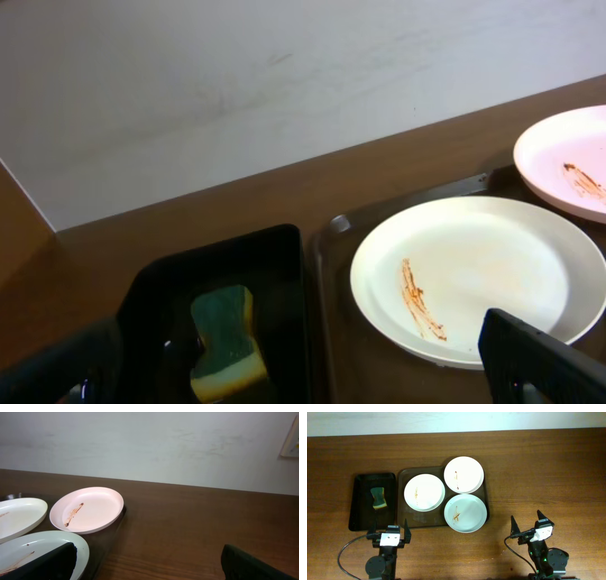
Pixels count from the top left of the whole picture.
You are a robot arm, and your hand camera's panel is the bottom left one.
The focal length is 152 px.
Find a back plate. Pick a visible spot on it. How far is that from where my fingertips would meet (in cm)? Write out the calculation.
Where the fingertips would meet: pixel (147, 550), depth ≈ 9.5 cm
Back plate: pixel (87, 509), depth ≈ 43.0 cm
Forward = object depth − fingertip depth = 43.0 − 9.5 = 33.5 cm
Right of the fingertips ≈ -17.2 cm
Down from the fingertips ≈ 0.6 cm
Distance = √(forward² + right² + down²) = √(33.5² + (-17.2)² + 0.6²) = 37.7 cm
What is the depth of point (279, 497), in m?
0.53
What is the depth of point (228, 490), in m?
0.57
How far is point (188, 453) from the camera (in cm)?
55.6
